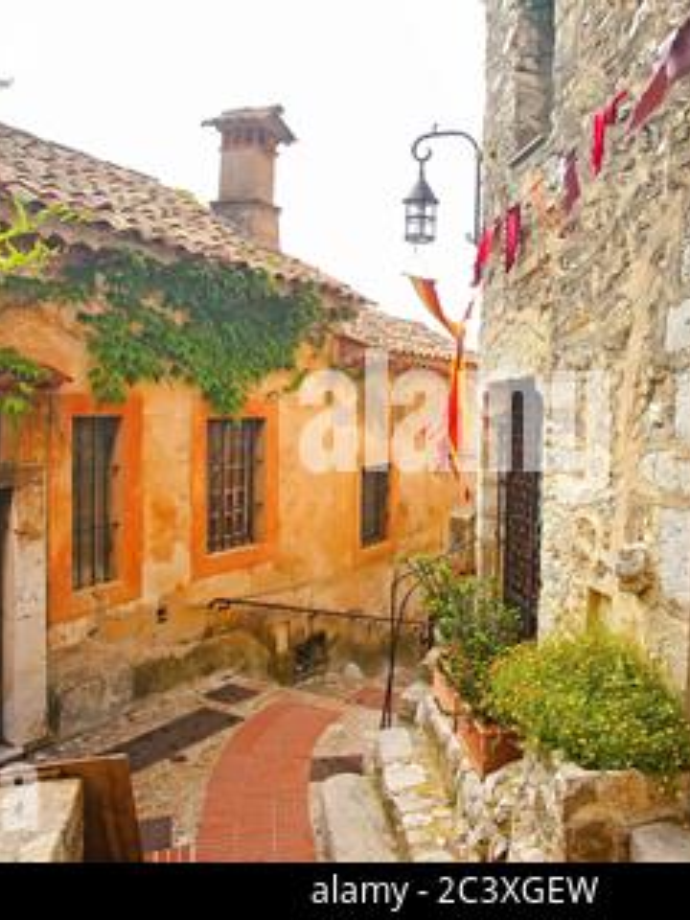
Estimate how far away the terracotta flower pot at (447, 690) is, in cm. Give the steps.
Edges: (430, 662), (461, 713)
Actual span: about 37.9 cm
Apparent span = sqrt((461 - 430)^2 + (713 - 662)^2) = 60 px
Focal length: about 750 px
Distance = focal length * actual span / apparent span = 750 * 37.9 / 60 = 473.8 cm
